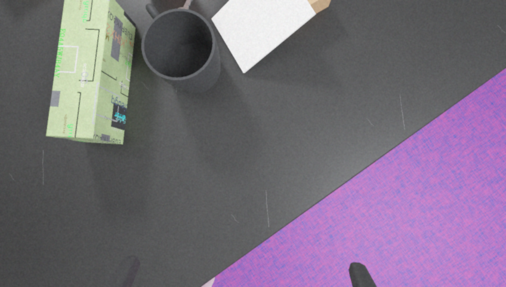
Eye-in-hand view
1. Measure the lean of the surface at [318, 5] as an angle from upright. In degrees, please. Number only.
0
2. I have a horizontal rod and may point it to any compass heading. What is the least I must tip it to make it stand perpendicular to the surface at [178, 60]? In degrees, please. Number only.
90
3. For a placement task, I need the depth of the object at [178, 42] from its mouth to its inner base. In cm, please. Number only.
7.0
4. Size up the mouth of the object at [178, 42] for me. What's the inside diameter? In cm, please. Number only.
7.9
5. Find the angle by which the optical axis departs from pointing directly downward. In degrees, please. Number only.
6
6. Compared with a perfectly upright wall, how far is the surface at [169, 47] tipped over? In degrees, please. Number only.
6
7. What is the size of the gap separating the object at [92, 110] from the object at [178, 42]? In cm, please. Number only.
3.6
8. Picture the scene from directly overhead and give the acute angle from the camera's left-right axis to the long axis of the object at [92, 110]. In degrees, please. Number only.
86
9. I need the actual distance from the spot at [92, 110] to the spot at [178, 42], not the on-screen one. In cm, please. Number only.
14.4
